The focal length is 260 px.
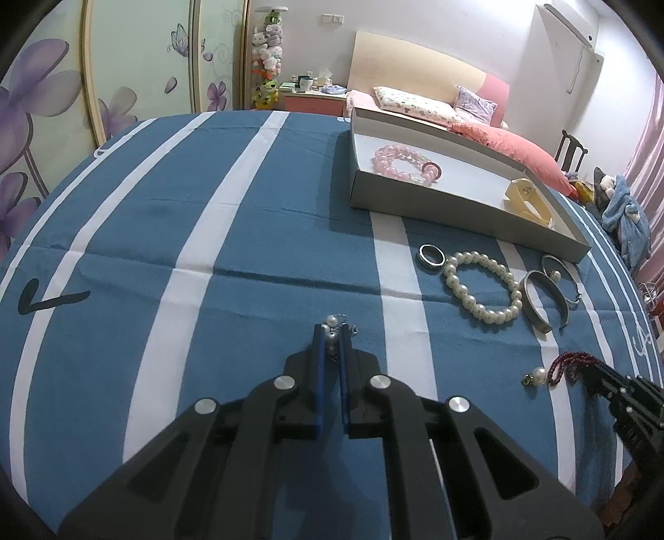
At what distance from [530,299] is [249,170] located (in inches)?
10.71

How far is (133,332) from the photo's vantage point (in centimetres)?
10.9

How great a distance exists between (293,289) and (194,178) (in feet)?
0.513

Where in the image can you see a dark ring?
[430, 258]

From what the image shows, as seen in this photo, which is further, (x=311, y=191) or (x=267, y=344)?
(x=311, y=191)

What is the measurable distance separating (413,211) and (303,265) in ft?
0.335

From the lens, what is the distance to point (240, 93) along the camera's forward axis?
5.371 feet

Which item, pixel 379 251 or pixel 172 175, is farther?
pixel 172 175

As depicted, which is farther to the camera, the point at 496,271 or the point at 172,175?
the point at 172,175

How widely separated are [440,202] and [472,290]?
0.241 feet

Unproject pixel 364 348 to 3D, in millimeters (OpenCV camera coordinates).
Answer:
(18, 40, 128)

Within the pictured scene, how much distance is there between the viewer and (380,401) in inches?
2.80

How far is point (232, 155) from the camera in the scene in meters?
0.238

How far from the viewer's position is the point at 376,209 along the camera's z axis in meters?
0.199

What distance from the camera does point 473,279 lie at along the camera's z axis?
0.172 metres

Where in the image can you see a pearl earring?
(332, 328)

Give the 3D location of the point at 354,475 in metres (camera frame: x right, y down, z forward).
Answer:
(0.010, 0.091, 0.086)

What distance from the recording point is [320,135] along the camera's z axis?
0.296 meters

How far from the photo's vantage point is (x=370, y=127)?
0.313 meters
